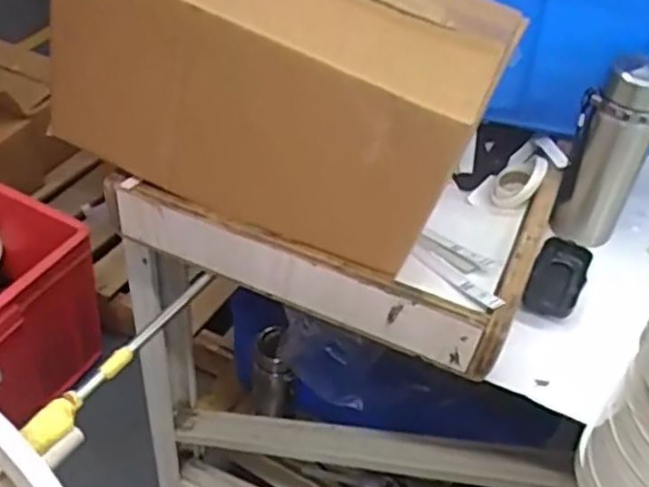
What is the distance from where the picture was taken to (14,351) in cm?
122.1

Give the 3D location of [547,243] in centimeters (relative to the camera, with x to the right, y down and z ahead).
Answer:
(23.9, 0.0, 76.3)

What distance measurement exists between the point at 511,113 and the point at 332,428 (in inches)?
17.85

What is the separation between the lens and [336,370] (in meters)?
0.997

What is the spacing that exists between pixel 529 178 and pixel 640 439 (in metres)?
0.349

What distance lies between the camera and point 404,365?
3.150 ft

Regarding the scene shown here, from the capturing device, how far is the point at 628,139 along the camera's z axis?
28.08 inches

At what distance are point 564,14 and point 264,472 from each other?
0.788 metres

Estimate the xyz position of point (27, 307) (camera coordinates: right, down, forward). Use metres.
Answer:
(-0.525, 0.114, 1.242)

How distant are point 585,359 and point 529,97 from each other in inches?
12.11

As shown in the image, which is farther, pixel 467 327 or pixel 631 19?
pixel 631 19

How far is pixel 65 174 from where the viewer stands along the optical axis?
180.3 cm

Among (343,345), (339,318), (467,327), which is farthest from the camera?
(343,345)

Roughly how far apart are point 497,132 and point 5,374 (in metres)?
0.912

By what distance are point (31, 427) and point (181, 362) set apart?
479mm

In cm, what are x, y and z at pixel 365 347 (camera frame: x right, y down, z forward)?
(5.8, 14.9, 100.4)

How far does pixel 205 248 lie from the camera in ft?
2.159

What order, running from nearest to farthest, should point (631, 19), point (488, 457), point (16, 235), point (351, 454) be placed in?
point (631, 19) → point (488, 457) → point (351, 454) → point (16, 235)

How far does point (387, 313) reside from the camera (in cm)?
62.0

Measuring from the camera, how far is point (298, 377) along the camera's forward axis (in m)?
1.030

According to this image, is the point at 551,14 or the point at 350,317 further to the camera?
the point at 551,14

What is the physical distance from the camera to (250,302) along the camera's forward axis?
1.120 m

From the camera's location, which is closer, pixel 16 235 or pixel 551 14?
pixel 551 14
